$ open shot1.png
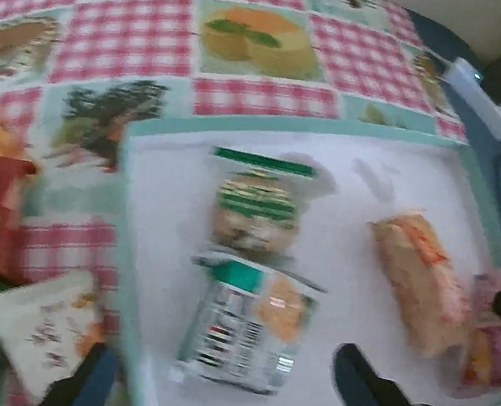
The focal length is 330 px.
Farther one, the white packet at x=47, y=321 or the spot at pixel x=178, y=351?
the spot at pixel x=178, y=351

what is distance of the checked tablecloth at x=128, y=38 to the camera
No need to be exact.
256 millimetres

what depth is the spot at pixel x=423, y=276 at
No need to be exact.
178 millimetres

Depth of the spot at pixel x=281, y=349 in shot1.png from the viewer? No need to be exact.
152 millimetres

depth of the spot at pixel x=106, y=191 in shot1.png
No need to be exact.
197 millimetres

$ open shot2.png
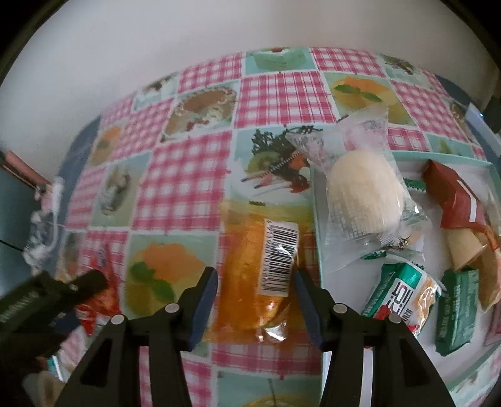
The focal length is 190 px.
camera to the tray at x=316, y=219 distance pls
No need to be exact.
127 millimetres

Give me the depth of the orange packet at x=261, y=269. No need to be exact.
110 millimetres

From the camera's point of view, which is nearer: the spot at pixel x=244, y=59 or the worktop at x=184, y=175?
the worktop at x=184, y=175

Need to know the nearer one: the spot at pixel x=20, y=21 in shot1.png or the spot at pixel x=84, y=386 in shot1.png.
the spot at pixel x=84, y=386 in shot1.png

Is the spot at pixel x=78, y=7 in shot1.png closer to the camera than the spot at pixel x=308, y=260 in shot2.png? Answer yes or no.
no

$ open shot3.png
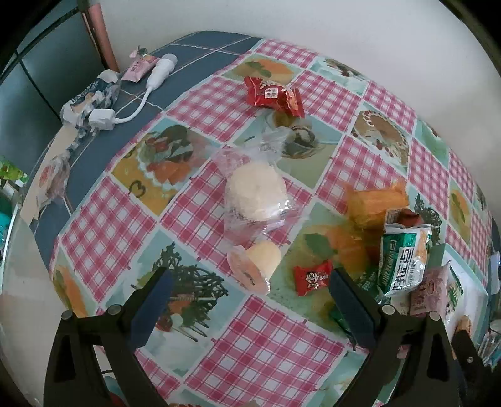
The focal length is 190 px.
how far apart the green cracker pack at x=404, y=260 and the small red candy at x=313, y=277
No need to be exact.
87 millimetres

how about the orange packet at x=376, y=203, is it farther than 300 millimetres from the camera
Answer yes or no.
no

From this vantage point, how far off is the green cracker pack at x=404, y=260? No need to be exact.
123 millimetres

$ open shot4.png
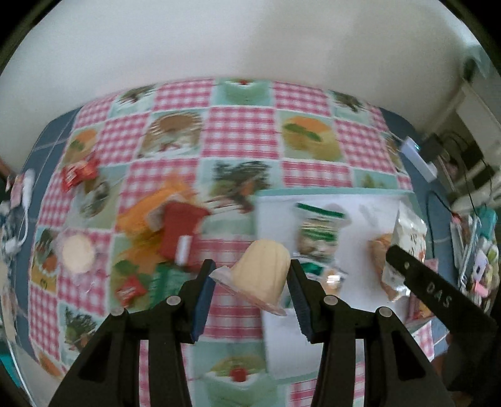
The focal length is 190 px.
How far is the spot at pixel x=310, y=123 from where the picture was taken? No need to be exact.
320 millimetres

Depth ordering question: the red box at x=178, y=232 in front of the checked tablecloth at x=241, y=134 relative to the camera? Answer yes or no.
yes

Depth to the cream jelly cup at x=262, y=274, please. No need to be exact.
98 millimetres

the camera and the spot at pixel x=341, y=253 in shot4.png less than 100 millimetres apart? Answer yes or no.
no

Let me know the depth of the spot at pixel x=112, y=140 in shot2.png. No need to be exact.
293 millimetres

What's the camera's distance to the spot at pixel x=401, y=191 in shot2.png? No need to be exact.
96 millimetres

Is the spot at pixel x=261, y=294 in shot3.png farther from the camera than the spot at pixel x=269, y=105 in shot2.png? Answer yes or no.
no

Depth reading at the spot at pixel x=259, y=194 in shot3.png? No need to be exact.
170 millimetres

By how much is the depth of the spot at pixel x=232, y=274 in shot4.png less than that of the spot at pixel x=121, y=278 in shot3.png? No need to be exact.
73 millimetres

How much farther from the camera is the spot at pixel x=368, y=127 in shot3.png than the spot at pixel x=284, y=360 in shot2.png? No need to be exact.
126 millimetres

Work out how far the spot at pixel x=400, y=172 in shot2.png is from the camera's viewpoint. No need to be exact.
144 millimetres

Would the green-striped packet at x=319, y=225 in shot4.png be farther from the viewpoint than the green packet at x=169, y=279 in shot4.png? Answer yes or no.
yes

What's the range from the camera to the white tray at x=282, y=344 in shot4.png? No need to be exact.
188 millimetres

